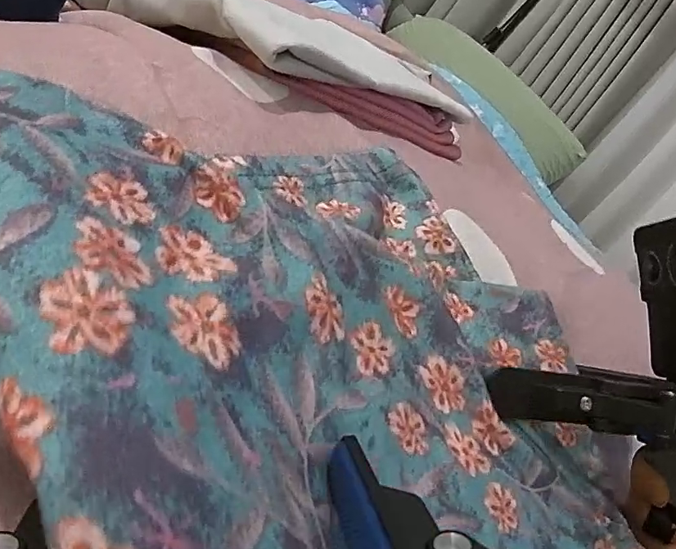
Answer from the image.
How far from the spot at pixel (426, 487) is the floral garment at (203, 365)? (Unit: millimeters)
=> About 73 millimetres.
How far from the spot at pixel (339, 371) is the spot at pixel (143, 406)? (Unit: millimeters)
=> About 60 millimetres.
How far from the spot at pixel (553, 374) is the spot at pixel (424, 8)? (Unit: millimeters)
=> About 1439 millimetres.
